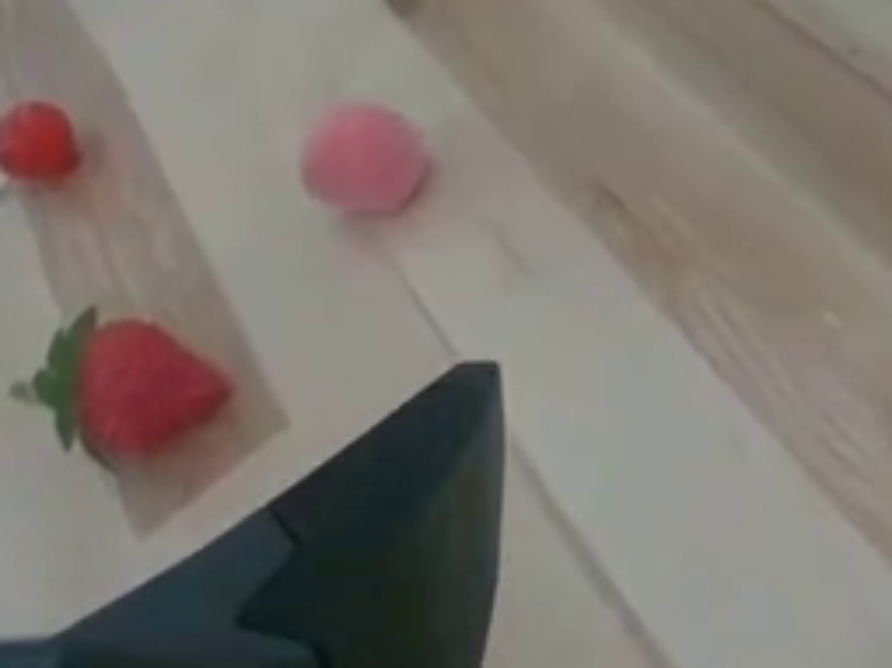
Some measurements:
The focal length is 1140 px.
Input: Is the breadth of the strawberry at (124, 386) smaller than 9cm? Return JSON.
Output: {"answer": true}
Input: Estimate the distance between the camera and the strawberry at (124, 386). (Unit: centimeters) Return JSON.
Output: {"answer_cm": 27.6}
